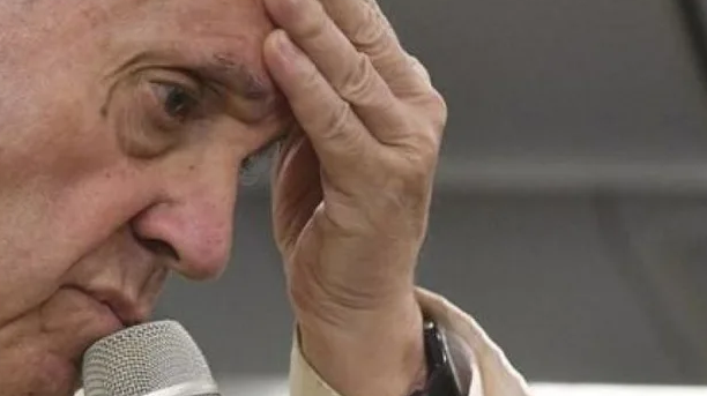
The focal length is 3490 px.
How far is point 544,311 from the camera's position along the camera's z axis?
5692 mm

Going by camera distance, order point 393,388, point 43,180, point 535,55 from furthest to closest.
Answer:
point 535,55 > point 393,388 > point 43,180

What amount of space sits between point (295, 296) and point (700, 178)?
7.06 ft

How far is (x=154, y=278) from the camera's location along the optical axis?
2699mm

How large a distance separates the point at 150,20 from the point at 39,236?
18cm

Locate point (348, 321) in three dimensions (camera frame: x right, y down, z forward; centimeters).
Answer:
(0, 11, 323)

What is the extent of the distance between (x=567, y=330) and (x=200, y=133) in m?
3.03

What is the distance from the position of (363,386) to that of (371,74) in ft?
1.30

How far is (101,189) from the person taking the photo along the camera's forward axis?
261 centimetres

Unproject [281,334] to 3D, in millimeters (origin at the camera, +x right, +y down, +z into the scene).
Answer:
(-119, 225, 5746)

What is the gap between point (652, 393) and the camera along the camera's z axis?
563cm

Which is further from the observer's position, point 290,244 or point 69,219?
point 290,244

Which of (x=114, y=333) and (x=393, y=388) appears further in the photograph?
(x=393, y=388)

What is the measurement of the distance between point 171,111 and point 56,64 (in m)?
0.10

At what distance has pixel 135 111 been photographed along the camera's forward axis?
2.61 metres

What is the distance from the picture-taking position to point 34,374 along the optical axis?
8.72 ft

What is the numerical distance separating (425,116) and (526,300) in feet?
8.53

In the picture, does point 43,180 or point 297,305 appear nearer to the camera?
point 43,180

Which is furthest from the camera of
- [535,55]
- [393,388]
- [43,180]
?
[535,55]

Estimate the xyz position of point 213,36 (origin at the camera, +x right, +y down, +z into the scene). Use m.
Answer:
(-0.11, -0.12, 2.64)

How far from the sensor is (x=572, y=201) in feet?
18.4

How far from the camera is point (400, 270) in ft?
10.6

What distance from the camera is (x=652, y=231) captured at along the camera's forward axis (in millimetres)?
5595
